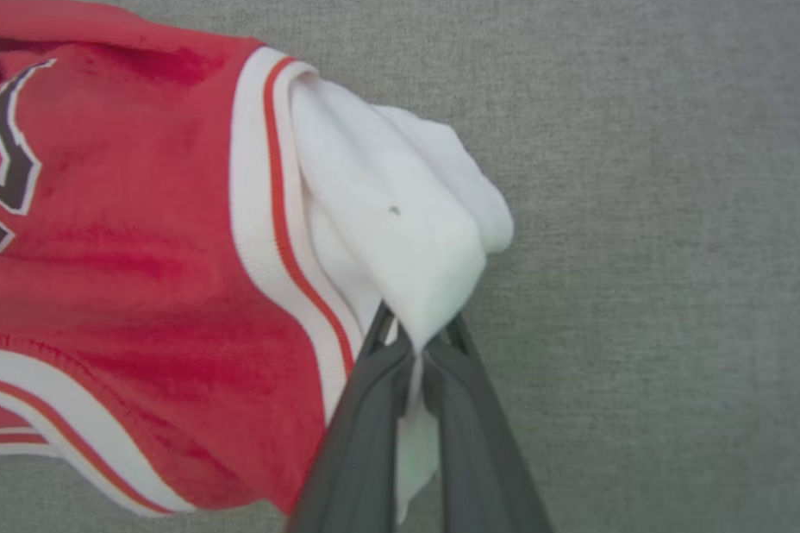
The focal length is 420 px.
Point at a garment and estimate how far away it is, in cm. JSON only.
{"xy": [128, 275], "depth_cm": 12.0}
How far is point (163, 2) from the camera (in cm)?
18.1
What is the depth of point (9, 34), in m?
0.16
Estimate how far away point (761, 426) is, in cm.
12.9
